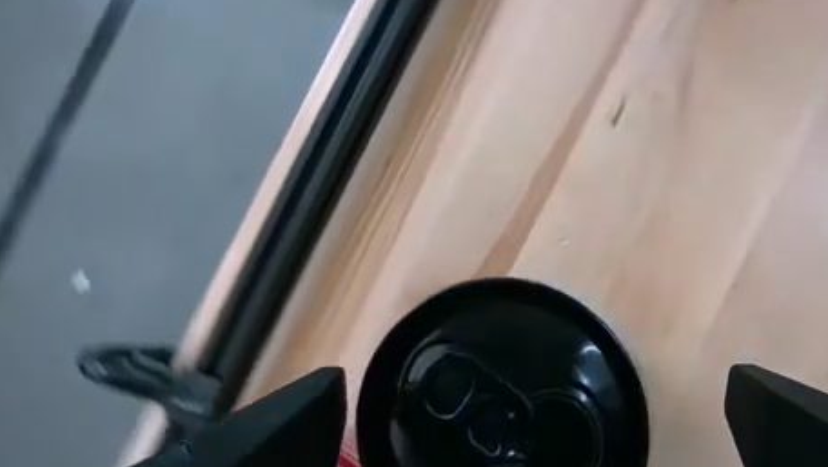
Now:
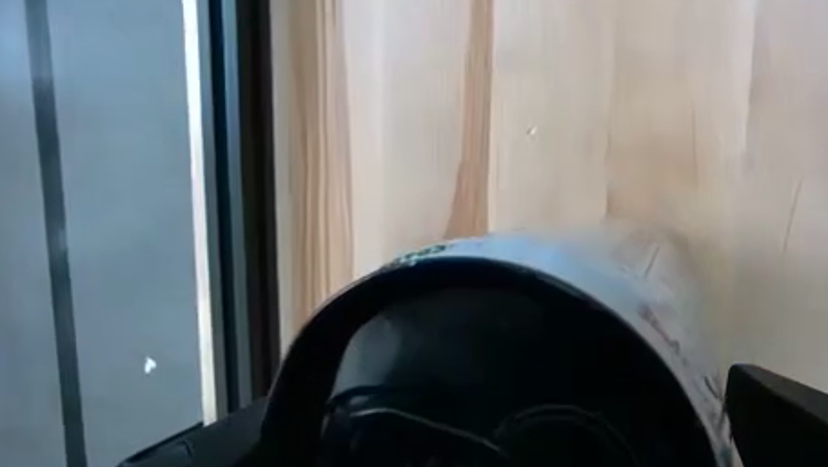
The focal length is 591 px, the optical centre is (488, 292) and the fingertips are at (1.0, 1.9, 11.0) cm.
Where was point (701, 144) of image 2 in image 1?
[682, 307]
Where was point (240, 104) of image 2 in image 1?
[352, 121]
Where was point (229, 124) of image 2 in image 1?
[336, 131]
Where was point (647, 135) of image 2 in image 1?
[648, 284]
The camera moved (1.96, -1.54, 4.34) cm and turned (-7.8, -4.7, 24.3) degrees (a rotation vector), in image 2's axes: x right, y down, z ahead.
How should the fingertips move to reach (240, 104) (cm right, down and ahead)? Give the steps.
In image 1: (352, 121)
Lens distortion: small
With the camera's turn undone = (352, 121) rotated by (7.8, 4.7, -24.3) degrees = (320, 101)
Shift in x = 320 - 240 = 80 px
Pixels from centre = 320 - 488 = -168 px
Depth = (focal length * move right - pixels from centre * move ahead) / shift = (591 * 1.96 - (-168) * 4.34) / 80 = (1158.36 - (-729.12)) / 80 = 1887.48 / 80 = 23.6 cm
Right of the camera = (x - centre x) * depth / focal length = (240 - 488) * 23.6 / 591 = -9.9 cm
Down from the camera = (y - centre y) * depth / focal length = (104 - 292) * 23.6 / 591 = -7.5 cm
From the fingertips = (right, down, depth) - fingertips = (-9.9, -7.5, 23.6) - (1.0, 1.9, 11.0) = (-10.9, -9.4, 12.6) cm
Would closing now pinch that exact spot? no
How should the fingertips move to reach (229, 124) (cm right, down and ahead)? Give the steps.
In image 1: (336, 131)
Lens distortion: small
With the camera's turn undone = (336, 131) rotated by (7.8, 4.7, -24.3) degrees = (310, 118)
Shift in x = 310 - 229 = 81 px
Pixels from centre = 310 - 488 = -178 px
Depth = (focal length * move right - pixels from centre * move ahead) / shift = (591 * 1.96 - (-178) * 4.34) / 81 = (1158.36 - (-772.52)) / 81 = 1930.88 / 81 = 23.8 cm
Right of the camera = (x - centre x) * depth / focal length = (229 - 488) * 23.8 / 591 = -10.4 cm
Down from the camera = (y - centre y) * depth / focal length = (124 - 292) * 23.8 / 591 = -6.8 cm
From the fingertips = (right, down, depth) - fingertips = (-10.4, -6.8, 23.8) - (1.0, 1.9, 11.0) = (-11.4, -8.7, 12.8) cm
Would closing now pinch that exact spot? no
